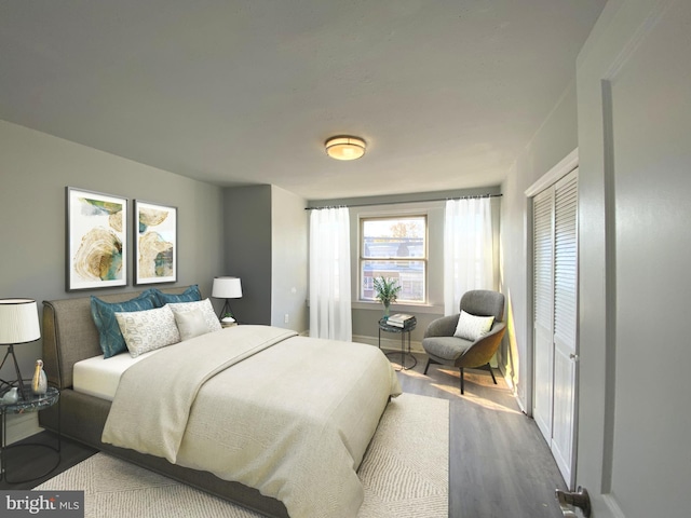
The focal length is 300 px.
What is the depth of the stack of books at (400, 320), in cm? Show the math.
Opposite edges: (388, 317), (413, 320)
Actual span ≈ 34.6 cm
Span in pixels = √((413 - 388)² + (320 - 317)²) = 25 px
Depth = focal length · actual span / span in pixels = 300 · 34.6 / 25 = 415.2 cm
